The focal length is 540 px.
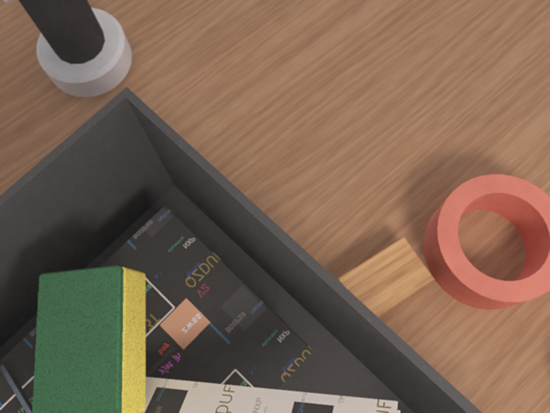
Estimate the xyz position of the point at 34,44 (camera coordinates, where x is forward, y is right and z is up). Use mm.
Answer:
(573, -254, 171)

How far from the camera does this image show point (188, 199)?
51.4cm

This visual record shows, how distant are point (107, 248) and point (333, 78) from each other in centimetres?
27.8

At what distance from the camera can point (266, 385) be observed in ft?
1.321

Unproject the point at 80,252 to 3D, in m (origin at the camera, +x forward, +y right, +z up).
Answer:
(0.465, -0.166, -0.039)

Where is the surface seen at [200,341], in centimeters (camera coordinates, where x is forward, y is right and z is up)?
(40.7, -5.6, -10.1)

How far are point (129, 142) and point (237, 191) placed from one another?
0.370 feet

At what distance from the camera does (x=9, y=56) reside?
56.9cm

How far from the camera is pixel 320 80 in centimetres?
55.4

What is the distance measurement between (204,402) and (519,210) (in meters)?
0.317

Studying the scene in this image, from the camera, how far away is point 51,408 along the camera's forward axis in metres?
0.330

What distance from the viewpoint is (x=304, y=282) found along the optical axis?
37.7 cm

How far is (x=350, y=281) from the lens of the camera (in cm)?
46.4

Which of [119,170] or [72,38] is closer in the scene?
[119,170]

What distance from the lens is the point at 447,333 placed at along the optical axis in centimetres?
47.5

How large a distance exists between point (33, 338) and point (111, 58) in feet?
0.889

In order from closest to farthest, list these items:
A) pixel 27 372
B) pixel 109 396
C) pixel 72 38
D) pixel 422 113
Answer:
pixel 109 396
pixel 27 372
pixel 72 38
pixel 422 113

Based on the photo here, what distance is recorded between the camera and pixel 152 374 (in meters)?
0.399

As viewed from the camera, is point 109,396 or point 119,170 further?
point 119,170

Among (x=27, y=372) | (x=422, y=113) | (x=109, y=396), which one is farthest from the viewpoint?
(x=422, y=113)

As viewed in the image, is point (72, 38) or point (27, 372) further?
point (72, 38)

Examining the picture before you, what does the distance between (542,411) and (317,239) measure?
237 millimetres

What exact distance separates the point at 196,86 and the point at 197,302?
0.242m
